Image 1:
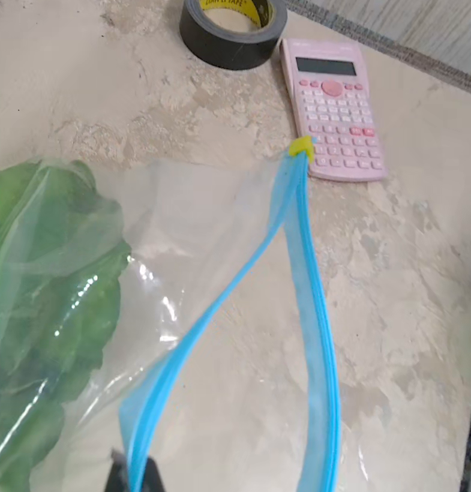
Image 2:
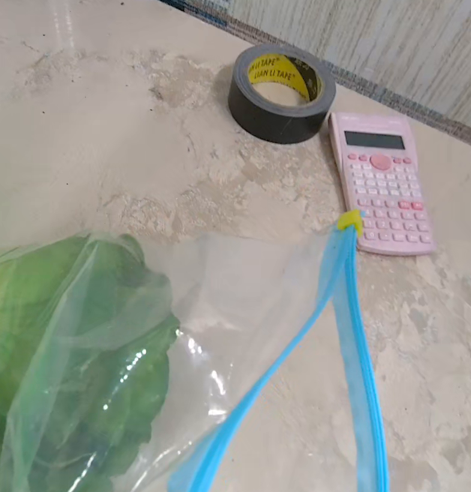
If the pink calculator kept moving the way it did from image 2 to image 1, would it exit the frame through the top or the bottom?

The top

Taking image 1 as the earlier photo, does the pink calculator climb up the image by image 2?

No

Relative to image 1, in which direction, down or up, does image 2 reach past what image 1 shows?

Up

